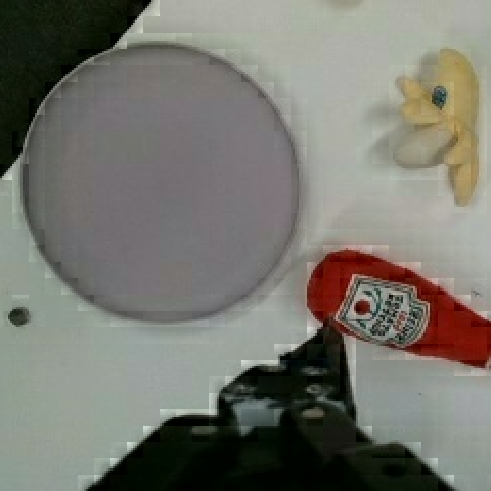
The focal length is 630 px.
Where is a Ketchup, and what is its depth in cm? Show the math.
Pixel: (408, 318)
Edges: (399, 348), (423, 276)
Apparent size = sqrt((423 - 399)^2 + (348 - 276)^2) = 76 px
Actual size ≈ 6.3 cm
Distance from the camera = focal length * actual size / apparent size = 630 * 6.3 / 76 = 52.2 cm
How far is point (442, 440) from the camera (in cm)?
58.1
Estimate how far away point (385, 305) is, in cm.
52.6
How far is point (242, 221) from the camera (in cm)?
55.5
